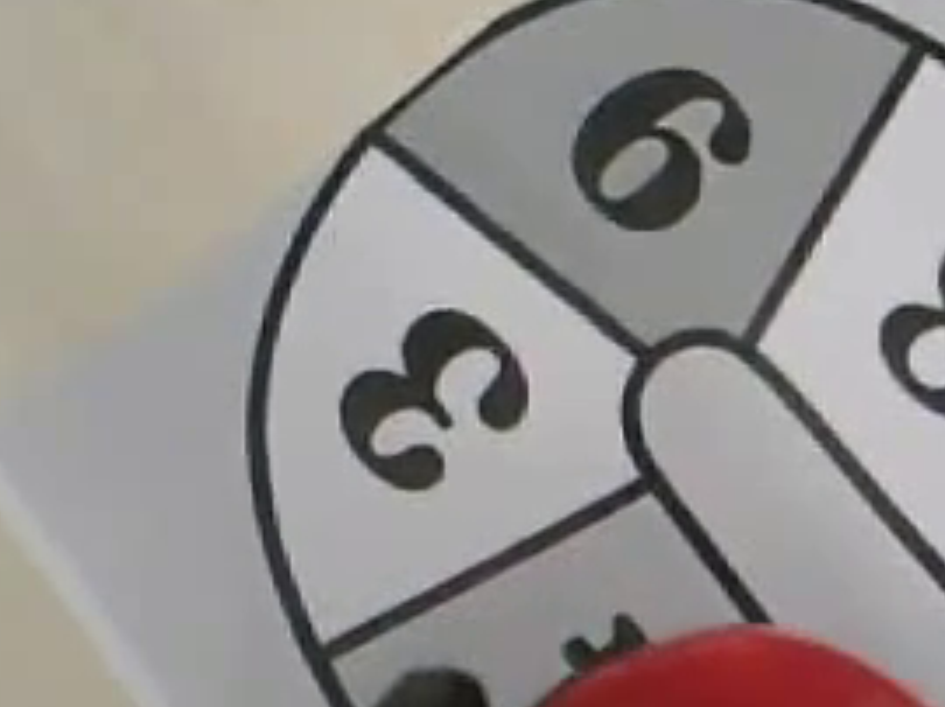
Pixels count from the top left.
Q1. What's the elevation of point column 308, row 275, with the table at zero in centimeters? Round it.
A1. 0 cm.

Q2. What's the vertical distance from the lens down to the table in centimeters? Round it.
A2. 20 cm.

